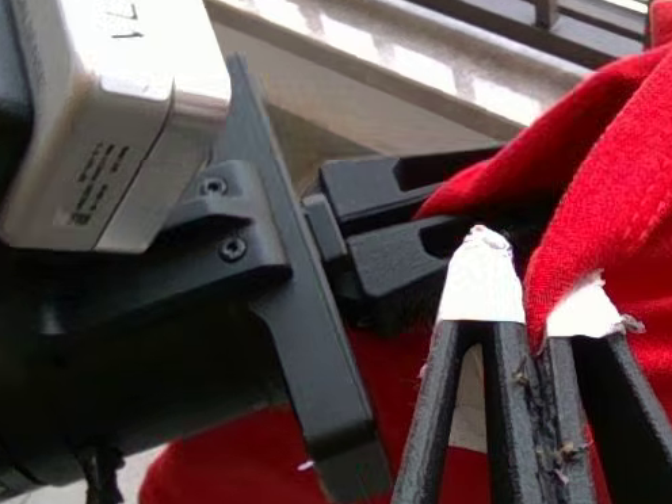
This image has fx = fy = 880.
1. Distance of point (319, 277) from the lens?
A: 113 millimetres B: 194 millimetres
B
2. what is distance of point (27, 462) to the camera
A: 288 millimetres B: 198 millimetres
B
3. Estimate how far from the lens point (472, 133) is.
A: 711 millimetres B: 1030 millimetres
B
4. Give the depth of point (325, 245) relative to the camera.
A: 210 millimetres B: 48 millimetres C: 437 millimetres D: 101 millimetres
A
5. Of point (233, 397) and point (599, 16), which is a longer way from the camera?
A: point (599, 16) B: point (233, 397)
A
6. How far from the camera would you say point (562, 46) is?
A: 200 millimetres B: 434 millimetres C: 944 millimetres
C
